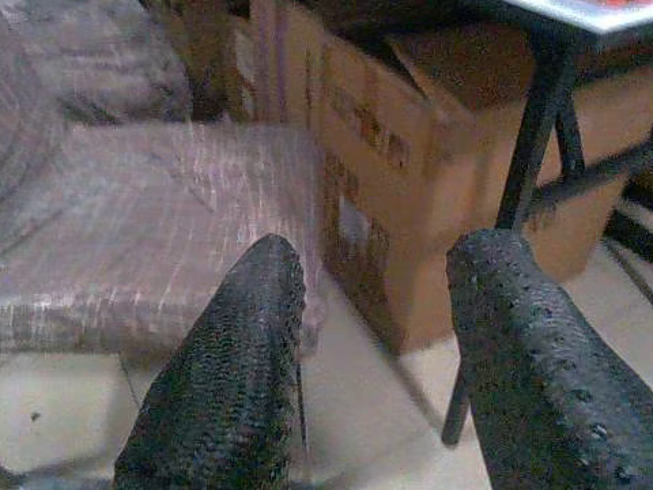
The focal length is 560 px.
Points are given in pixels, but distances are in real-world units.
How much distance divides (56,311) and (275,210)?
10.50 inches

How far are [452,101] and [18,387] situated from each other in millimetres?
862

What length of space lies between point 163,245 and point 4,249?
0.177m

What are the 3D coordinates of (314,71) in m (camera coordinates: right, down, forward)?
(-0.022, -0.304, 0.953)

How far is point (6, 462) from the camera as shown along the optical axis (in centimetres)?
87.5

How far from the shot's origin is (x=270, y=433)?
2.52 inches

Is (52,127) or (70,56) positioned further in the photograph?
(70,56)

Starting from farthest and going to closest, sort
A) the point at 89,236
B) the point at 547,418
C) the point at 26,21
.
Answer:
1. the point at 26,21
2. the point at 89,236
3. the point at 547,418

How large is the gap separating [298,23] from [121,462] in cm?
98.5

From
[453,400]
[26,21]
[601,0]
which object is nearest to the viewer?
[601,0]

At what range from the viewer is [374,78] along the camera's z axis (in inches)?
31.45

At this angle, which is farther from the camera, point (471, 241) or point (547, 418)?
point (471, 241)

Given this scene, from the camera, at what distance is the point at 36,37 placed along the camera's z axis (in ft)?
3.399

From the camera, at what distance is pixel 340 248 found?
1.080m

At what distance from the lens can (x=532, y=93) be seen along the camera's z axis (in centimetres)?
53.5

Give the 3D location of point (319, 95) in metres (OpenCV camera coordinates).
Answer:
(-0.015, -0.265, 0.969)

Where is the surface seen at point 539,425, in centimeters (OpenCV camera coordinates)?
(2.4, 2.1, 6.5)

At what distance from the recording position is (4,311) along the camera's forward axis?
0.564m

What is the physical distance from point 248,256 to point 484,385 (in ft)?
0.142

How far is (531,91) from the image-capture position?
53.7 cm

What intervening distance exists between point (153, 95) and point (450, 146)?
0.516 m

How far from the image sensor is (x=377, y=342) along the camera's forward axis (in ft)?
3.456

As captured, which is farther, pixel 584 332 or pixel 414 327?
pixel 414 327
